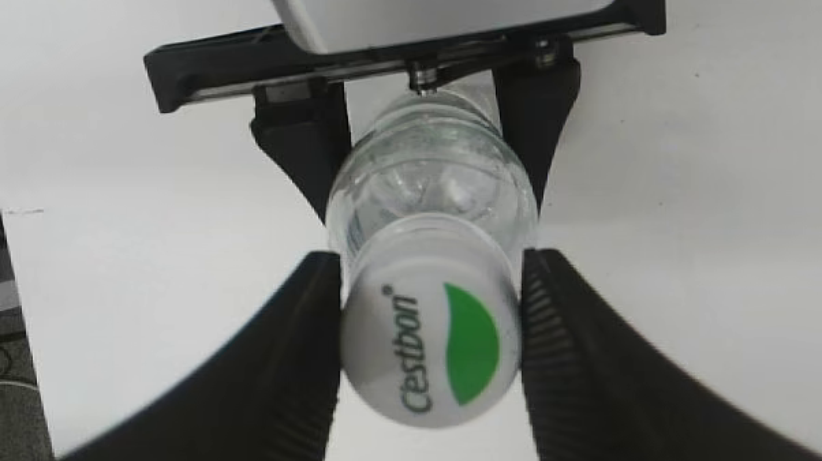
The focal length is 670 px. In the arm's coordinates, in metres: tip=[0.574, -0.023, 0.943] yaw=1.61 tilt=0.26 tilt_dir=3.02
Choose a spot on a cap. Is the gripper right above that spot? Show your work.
Cap: pixel (433, 341)
Going straight down, the gripper lands at: (433, 301)
Offset right in the picture ~ -0.001 m
Offset up in the picture ~ -0.004 m
Picture right, in the arm's axes = (cos(yaw), sin(yaw)) = (cos(1.61), sin(1.61)) = (-0.039, 0.999)
Picture up, in the arm's axes = (-sin(yaw), cos(yaw)) = (-0.999, -0.039)
Move = offset right * picture right + offset up * picture up = -0.001 * (-0.039, 0.999) + (-0.004) * (-0.999, -0.039) = (0.004, -0.001) m
New position = tip + move = (0.574, -0.023) + (0.004, -0.001) = (0.578, -0.024) m
Length of the move = sqrt(0.004**2 + (-0.001)**2) = 0.004 m
Lined up (within 0.02 m)? 0.004 < 0.02, so yes
